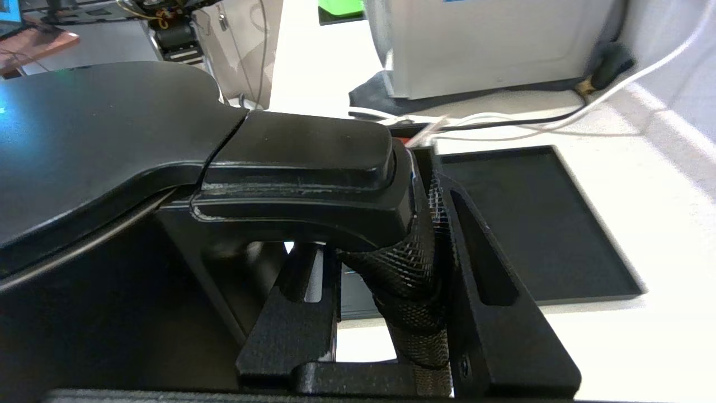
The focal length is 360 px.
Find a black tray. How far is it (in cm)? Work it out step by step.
Location: (516, 181)
Opposite edges: (490, 151), (601, 300)
Size in the image = √((601 - 490)² + (300 - 151)²) = 186 px
Actual size ≈ 24.2 cm
Depth = focal length × actual size / size in the image = 360 × 24.2 / 186 = 46.8 cm
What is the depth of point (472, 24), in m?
0.54
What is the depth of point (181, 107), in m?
0.10
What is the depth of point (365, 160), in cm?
8.3
